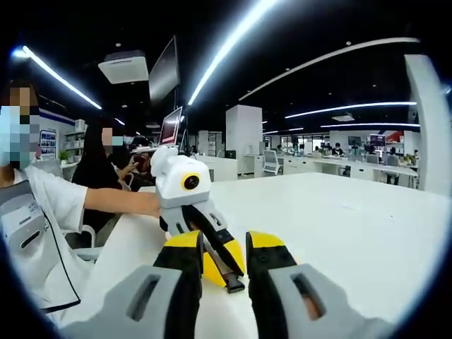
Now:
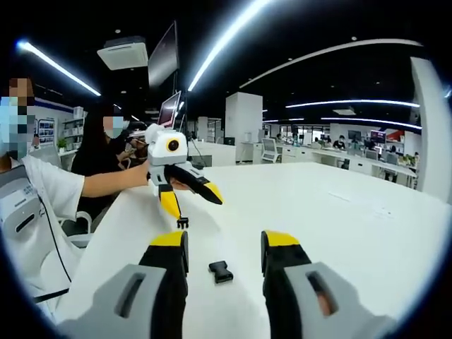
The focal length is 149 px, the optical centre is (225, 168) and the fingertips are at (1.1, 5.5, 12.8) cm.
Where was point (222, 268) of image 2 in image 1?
[234, 279]
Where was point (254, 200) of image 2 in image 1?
[259, 213]
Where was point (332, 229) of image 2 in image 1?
[336, 237]
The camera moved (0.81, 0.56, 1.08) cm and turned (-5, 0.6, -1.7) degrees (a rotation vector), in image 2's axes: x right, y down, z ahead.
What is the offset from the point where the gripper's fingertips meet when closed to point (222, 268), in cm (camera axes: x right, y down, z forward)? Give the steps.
Same point in image 1: (234, 279)
Lens distortion: too large to triangulate
Depth: about 13.3 cm
Right of the camera: about -0.3 cm
Down from the camera: about 10.8 cm
Offset = (right, down, depth) - fingertips = (-0.3, 10.8, 13.3) - (1.1, 5.5, 12.8) = (-1.4, 5.3, 0.5) cm
Is that point where the fingertips would close? no
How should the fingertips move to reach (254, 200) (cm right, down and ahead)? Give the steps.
Same point in image 1: (259, 213)
Lens distortion: small
With the camera's turn undone = (259, 213) rotated by (5, -0.6, 1.7) degrees = (255, 200)
Disparity in x = 255 - 254 = 1 px, too small to triangulate
Depth: about 34.1 cm
Right of the camera: about 6.9 cm
Down from the camera: about 7.8 cm
Offset = (right, down, depth) - fingertips = (6.9, 7.8, 34.1) - (1.1, 5.5, 12.8) = (5.8, 2.3, 21.3) cm
Is that point where the fingertips would close? no
